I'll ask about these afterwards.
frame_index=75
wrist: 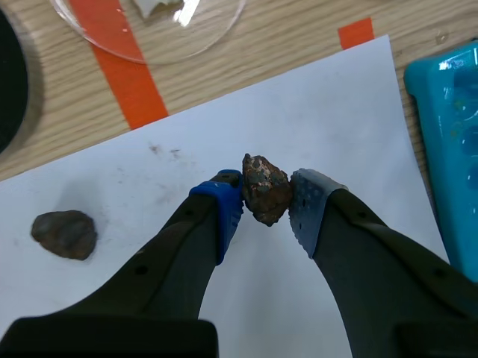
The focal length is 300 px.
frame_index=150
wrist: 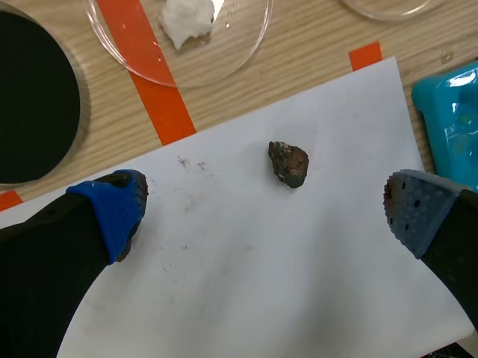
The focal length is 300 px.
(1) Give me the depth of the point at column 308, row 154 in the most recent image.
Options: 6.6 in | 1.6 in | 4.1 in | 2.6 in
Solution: 6.6 in
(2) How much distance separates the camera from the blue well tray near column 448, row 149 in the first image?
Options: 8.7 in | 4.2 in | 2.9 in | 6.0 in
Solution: 6.0 in
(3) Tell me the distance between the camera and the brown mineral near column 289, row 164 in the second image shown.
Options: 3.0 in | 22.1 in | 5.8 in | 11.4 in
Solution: 5.8 in
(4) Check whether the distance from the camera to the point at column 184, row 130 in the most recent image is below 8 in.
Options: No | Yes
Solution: Yes
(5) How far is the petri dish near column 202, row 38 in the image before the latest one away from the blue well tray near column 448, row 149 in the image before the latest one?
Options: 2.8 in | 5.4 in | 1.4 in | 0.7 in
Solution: 5.4 in
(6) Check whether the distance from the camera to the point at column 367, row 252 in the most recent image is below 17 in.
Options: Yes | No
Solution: Yes
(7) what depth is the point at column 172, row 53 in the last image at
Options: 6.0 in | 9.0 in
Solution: 6.0 in
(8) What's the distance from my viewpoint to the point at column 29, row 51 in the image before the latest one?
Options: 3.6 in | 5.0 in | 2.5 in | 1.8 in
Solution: 5.0 in
